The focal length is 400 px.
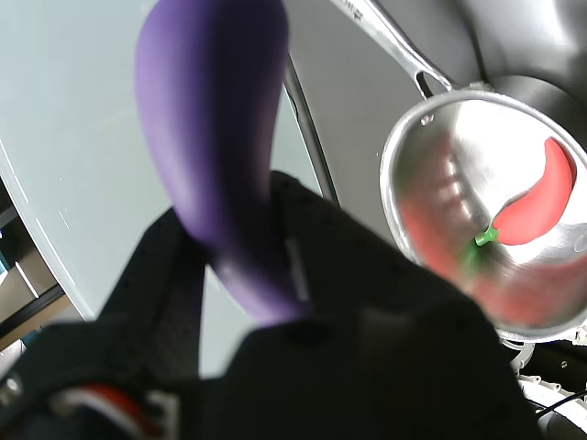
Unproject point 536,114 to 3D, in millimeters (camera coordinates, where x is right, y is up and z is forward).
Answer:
(148, 64, 184)

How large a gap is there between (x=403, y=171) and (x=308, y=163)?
0.25 m

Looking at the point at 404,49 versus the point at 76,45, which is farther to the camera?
the point at 76,45

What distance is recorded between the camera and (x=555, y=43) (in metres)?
0.21

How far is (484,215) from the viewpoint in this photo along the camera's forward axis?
35.7 cm

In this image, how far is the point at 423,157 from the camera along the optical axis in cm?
33.8

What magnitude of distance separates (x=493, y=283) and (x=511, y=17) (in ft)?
0.81

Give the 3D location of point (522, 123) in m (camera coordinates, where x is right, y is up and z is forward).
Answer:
(0.207, 0.086, 0.281)

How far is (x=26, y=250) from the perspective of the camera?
115.93 inches

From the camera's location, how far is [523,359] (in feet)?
1.07

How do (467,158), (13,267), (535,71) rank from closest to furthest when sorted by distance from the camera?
(535,71) < (467,158) < (13,267)

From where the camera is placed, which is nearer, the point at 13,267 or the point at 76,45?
the point at 76,45

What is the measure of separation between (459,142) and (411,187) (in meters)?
0.07

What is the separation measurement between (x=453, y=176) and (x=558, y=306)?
0.17 metres

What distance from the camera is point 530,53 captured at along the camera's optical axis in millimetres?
238

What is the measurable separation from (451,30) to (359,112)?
178 mm

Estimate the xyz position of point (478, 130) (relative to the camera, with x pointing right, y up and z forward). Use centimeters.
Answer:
(17.9, 8.5, 32.1)

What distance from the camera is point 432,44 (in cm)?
31.6

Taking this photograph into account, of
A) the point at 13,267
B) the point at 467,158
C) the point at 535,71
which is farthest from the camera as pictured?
the point at 13,267

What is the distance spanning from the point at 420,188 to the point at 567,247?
0.535ft

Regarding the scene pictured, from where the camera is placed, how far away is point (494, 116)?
0.985ft

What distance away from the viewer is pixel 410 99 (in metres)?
0.37
